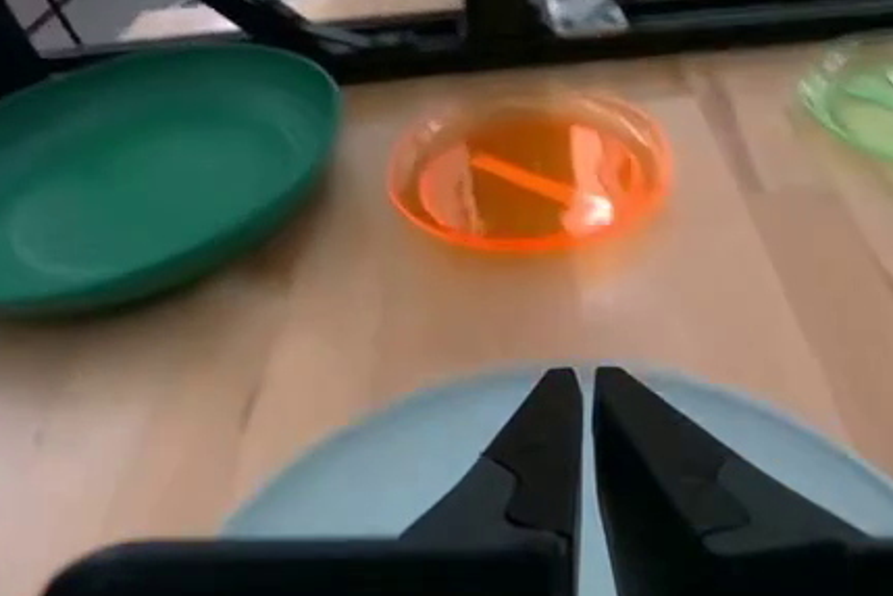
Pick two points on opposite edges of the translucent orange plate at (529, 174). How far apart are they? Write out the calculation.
Physical size ≈ 15.3 cm
Opposite edges: (390, 174), (669, 174)
Apparent size = 669 - 390 = 279 px
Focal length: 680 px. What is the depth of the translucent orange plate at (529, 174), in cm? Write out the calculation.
Distance from the camera = focal length · physical size / apparent size = 680 · 15.3 / 279 = 37.3 cm
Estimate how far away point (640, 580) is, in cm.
7.8
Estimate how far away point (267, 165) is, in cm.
39.4
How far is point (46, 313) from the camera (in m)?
0.307
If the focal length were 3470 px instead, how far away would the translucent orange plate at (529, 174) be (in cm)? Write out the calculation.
Distance from the camera = focal length · physical size / apparent size = 3470 · 15.3 / 279 = 190.3 cm
